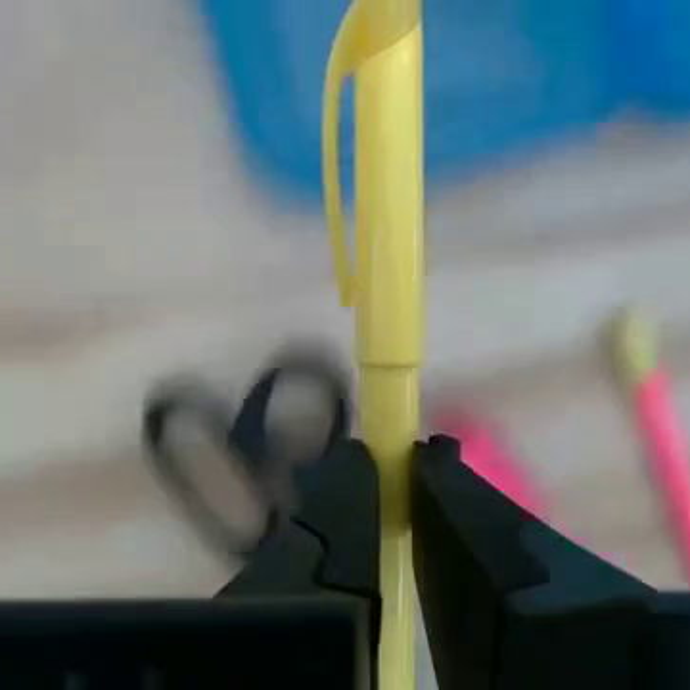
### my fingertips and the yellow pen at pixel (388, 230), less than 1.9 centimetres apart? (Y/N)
N

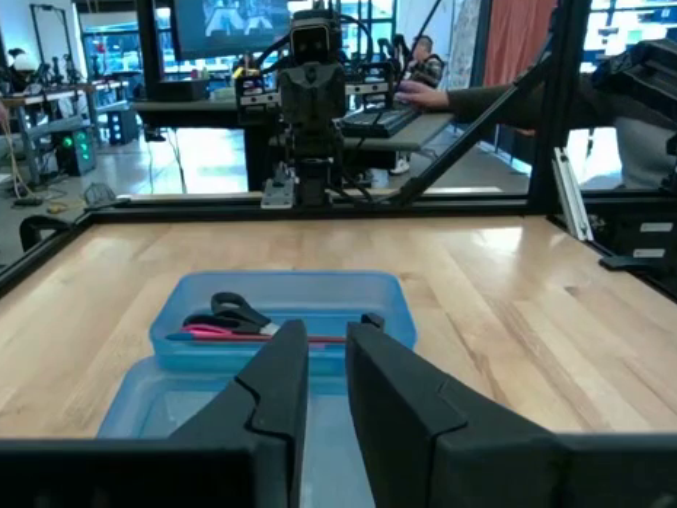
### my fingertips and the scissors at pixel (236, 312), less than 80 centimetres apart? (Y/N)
Y

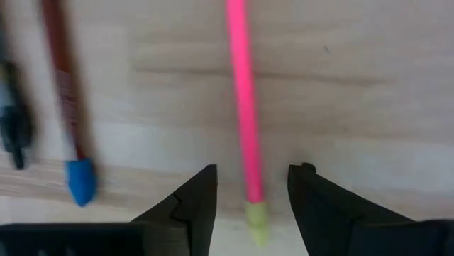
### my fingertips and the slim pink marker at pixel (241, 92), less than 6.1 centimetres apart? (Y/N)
Y

